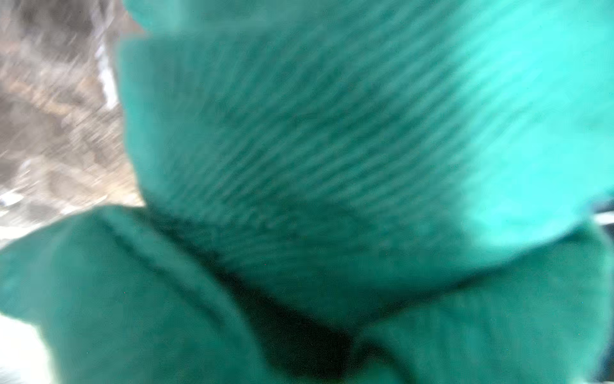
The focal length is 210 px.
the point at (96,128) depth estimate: 0.205 metres.
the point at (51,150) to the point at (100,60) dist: 0.088 metres.
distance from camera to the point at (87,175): 0.204 metres.
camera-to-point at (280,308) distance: 0.068 metres.
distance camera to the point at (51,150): 0.187 metres.
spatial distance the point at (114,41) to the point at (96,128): 0.082 metres.
